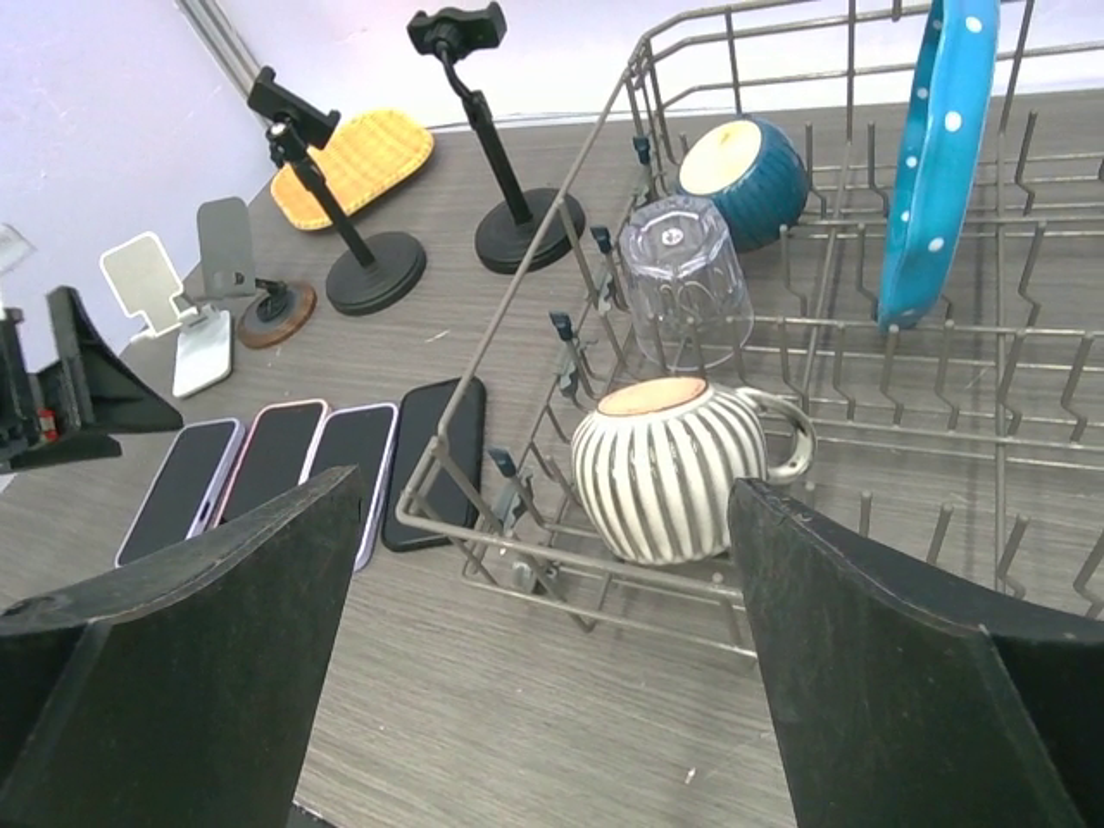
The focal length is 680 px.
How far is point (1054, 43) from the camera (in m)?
0.57
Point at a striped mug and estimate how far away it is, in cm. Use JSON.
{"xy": [661, 449], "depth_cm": 31.2}
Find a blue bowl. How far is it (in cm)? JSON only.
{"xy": [746, 164], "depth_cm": 44.0}
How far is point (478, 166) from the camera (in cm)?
77.6
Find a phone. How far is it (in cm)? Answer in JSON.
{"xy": [185, 490], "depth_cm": 59.0}
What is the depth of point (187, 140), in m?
0.89
